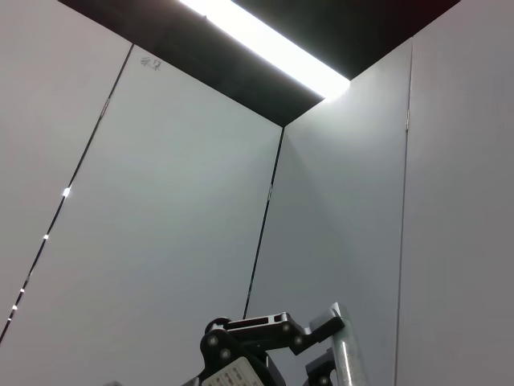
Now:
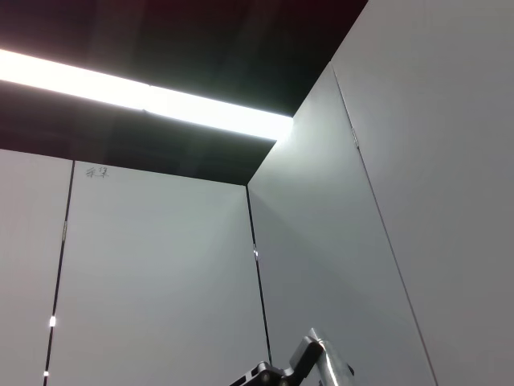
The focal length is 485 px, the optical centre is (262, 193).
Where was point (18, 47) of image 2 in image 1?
out of view
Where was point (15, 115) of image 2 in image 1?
out of view
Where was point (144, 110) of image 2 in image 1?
[205, 17]
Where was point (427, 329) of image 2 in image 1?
[407, 318]
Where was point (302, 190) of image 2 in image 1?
[336, 152]
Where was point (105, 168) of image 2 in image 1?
[159, 62]
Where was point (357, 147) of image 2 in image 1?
[406, 130]
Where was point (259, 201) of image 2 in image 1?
[290, 147]
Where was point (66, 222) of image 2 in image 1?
[108, 99]
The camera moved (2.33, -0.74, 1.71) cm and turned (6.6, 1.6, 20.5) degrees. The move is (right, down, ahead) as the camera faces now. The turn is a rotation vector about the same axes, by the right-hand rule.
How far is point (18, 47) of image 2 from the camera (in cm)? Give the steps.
Same point in image 1: out of view, so can't triangulate
Estimated depth ≈ 275.7 cm
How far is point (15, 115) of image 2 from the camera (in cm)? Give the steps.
Same point in image 1: out of view, so can't triangulate
Estimated depth ≈ 308.8 cm
